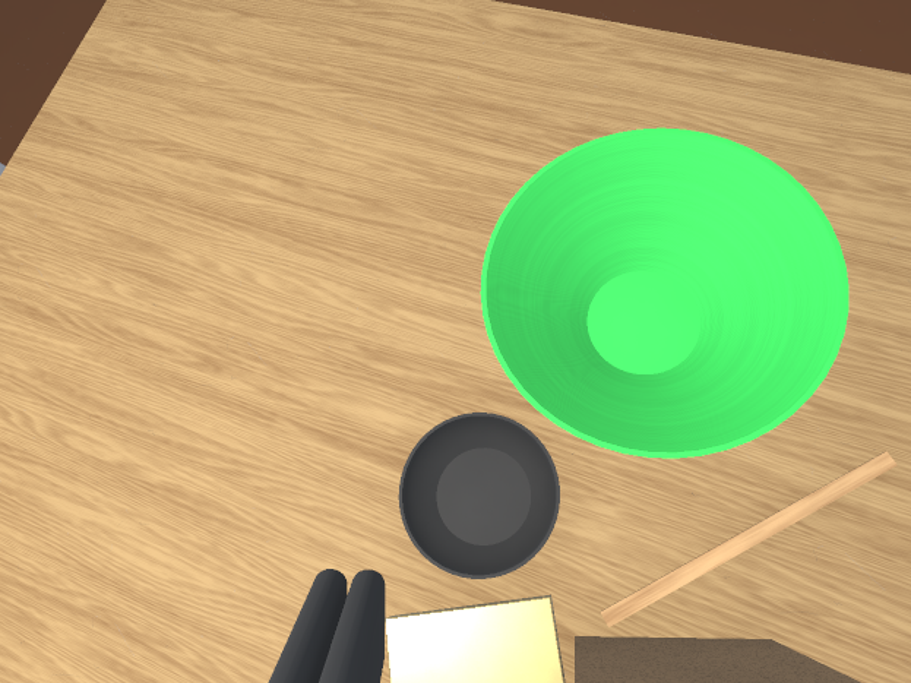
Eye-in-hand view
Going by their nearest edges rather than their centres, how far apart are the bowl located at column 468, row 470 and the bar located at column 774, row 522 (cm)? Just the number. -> 5.7
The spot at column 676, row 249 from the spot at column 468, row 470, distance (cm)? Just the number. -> 21.6
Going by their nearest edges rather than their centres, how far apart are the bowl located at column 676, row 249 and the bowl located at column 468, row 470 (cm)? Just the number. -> 3.5
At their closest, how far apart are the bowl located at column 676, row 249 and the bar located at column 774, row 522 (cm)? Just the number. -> 8.2
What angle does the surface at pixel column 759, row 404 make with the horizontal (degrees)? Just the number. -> 51
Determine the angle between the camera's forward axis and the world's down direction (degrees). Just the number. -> 20
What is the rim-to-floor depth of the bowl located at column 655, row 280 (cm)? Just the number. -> 7.6
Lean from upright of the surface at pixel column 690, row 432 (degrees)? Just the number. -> 39
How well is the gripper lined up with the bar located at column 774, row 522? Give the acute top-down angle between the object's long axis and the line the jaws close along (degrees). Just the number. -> 29
